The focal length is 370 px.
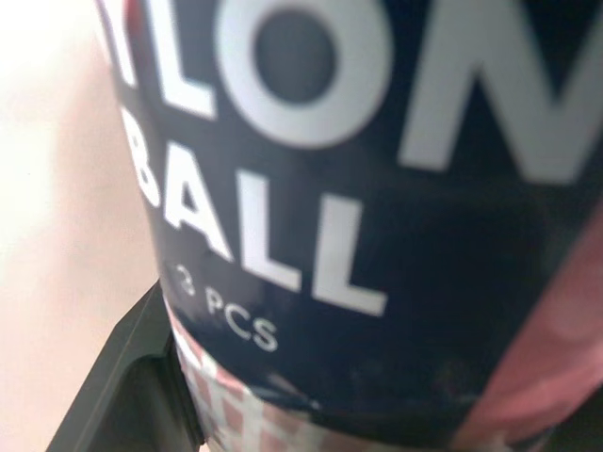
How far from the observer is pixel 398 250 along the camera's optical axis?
1.72 inches

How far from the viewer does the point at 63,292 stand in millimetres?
124

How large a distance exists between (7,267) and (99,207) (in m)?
0.04

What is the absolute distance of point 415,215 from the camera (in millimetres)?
42

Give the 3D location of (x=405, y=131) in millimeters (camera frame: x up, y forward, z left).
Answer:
(10, 39, -11)

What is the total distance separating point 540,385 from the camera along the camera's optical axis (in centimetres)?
5.3

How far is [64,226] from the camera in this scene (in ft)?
0.42

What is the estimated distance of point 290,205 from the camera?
0.146 ft

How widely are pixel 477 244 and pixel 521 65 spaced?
19 mm

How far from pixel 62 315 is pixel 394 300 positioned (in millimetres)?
120

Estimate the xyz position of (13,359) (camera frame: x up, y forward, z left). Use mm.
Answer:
(-44, 120, 95)

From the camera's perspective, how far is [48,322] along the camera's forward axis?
0.12 metres

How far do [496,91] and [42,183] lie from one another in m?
0.15

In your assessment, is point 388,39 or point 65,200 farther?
point 65,200

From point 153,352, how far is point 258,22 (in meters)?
0.05

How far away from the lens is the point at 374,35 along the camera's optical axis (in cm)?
3.6

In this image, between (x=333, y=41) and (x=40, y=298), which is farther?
(x=40, y=298)

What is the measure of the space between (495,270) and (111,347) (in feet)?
0.19

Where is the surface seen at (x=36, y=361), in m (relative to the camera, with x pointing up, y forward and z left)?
(-0.044, 0.119, 0.087)

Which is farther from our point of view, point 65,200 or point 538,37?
point 65,200

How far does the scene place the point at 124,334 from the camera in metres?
0.06
